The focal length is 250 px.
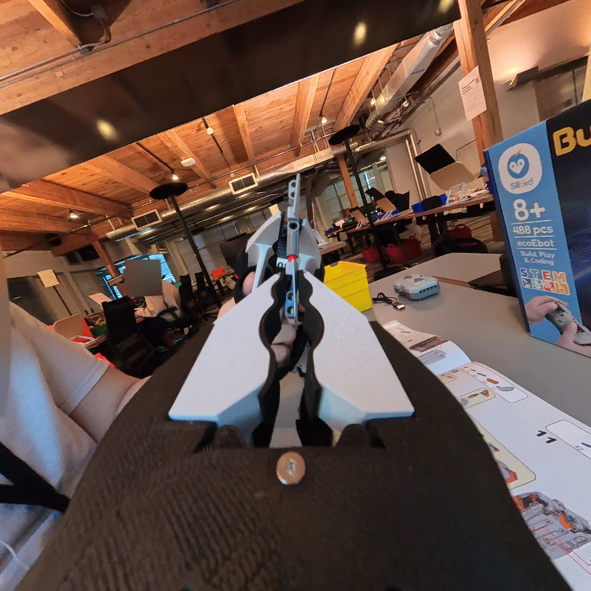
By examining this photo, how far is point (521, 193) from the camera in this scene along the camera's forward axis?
23.8 centimetres

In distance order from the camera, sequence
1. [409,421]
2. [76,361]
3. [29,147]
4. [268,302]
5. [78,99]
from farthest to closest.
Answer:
[29,147]
[78,99]
[76,361]
[268,302]
[409,421]

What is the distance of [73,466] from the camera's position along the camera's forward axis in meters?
0.285

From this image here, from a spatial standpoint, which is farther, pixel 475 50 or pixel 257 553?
pixel 475 50

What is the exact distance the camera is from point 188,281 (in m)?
3.513

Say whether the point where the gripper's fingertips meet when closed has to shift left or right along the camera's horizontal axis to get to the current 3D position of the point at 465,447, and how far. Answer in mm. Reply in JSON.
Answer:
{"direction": "right", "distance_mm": 41}

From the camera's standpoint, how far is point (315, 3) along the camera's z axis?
238.1cm

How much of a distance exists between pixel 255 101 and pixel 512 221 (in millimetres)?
5477

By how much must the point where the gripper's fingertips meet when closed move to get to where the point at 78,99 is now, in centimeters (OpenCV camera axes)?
(-217.2, -194.5, 232.9)

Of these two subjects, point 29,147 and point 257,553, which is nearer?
point 257,553

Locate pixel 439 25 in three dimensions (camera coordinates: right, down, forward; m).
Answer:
(1.462, -2.738, 2.513)

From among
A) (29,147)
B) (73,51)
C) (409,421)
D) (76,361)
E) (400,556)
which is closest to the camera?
(400,556)

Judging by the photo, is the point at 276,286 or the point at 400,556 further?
the point at 276,286

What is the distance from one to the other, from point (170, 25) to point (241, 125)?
7.143 feet

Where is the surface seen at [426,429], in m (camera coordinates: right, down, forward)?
(0.032, 0.033, 0.060)

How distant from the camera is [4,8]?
2.030 meters

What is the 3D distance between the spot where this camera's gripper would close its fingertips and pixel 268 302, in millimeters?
50

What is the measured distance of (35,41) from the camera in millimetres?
2250

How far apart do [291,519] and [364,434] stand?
0.95 inches

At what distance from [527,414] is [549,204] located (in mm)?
182

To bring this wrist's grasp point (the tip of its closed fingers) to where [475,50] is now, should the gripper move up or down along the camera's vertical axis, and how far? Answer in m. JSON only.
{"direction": "up", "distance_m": 2.521}

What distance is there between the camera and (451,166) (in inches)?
83.10

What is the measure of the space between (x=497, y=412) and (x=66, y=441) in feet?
1.507

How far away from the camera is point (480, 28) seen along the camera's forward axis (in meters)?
2.538

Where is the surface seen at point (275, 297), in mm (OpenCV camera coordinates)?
(-9, 1, 111)

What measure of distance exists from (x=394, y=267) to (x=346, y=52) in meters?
2.442

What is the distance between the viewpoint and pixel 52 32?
2241 mm
